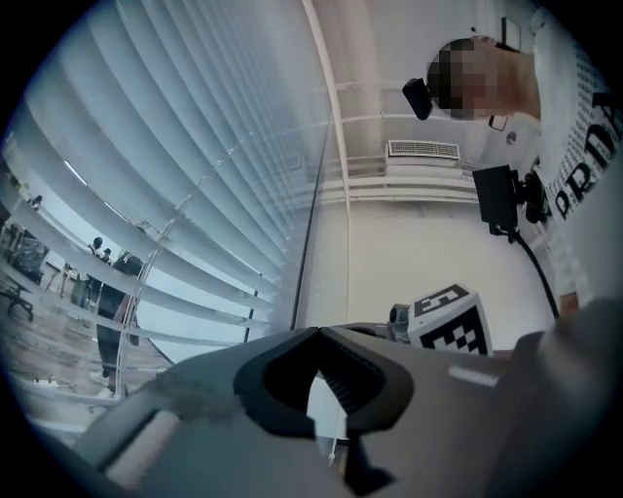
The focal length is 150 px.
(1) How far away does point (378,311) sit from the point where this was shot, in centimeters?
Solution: around 120.2 cm
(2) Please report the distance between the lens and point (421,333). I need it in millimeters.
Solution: around 84 mm
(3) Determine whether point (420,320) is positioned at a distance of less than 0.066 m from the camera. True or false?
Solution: false
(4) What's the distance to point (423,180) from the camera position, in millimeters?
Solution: around 1278 mm
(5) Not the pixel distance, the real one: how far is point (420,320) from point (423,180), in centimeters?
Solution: around 180.5 cm
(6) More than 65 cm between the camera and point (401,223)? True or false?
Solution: true
